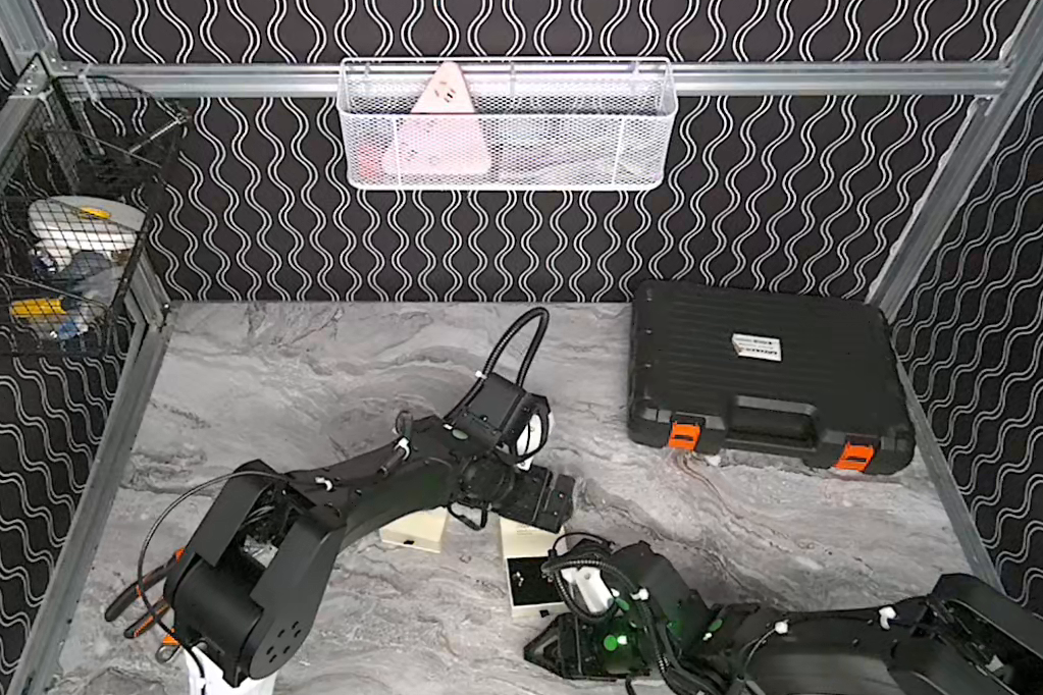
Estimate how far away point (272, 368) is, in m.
1.152
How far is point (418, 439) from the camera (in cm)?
68.6
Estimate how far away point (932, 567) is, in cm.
95.2
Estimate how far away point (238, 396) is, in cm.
112.3
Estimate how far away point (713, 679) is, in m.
0.664
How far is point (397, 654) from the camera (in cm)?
88.6
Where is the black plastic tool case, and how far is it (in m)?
(712, 370), 1.065 m
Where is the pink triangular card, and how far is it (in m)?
(446, 137), 0.878 m
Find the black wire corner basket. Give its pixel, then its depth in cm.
(42, 250), 84.5 cm
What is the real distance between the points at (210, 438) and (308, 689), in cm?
39.1
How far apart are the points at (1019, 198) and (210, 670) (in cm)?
105.7
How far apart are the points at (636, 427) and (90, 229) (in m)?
0.703
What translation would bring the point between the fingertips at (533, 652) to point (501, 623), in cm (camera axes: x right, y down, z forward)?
-3.6, -2.3, 3.4
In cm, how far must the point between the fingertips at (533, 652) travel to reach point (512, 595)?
6.8
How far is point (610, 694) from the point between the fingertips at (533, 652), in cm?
9.6
